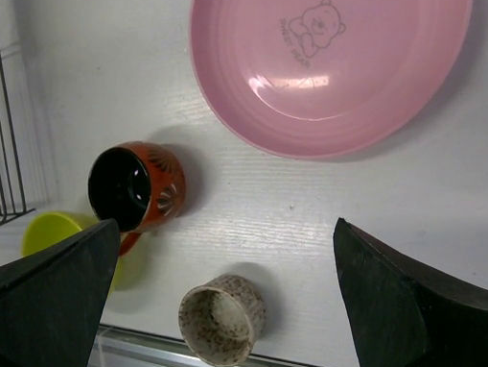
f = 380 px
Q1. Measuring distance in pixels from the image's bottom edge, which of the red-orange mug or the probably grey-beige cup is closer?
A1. the probably grey-beige cup

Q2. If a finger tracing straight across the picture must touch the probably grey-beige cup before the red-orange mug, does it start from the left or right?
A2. right

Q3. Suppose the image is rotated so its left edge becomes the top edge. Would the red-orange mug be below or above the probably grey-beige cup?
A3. above

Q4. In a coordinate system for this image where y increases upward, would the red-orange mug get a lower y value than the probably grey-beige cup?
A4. no

